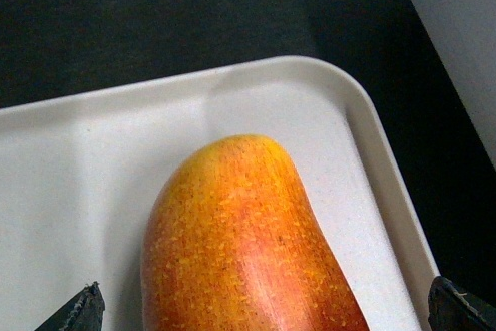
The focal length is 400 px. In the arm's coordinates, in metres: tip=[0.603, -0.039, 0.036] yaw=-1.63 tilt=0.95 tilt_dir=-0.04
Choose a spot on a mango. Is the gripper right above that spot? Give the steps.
Mango: pixel (259, 286)
Spot straight below the gripper: (264, 295)
Error right in the picture ≈ -0.001 m
Error up in the picture ≈ 0.002 m
Picture right, in the arm's axes = (cos(yaw), sin(yaw)) = (cos(-1.63), sin(-1.63)) = (-0.059, -0.998)
Picture up, in the arm's axes = (-sin(yaw), cos(yaw)) = (0.998, -0.059)
Move = error right × picture right + error up × picture up = -0.001 × (-0.059, -0.998) + 0.002 × (0.998, -0.059) = (0.002, 0.001) m
Target = tip + move = (0.603, -0.039) + (0.002, 0.001) = (0.605, -0.038) m
Distance to move = √(0.002² + 0.001²) = 0.002 m
Lined up (within 0.02 m)? 0.002 < 0.02, so yes
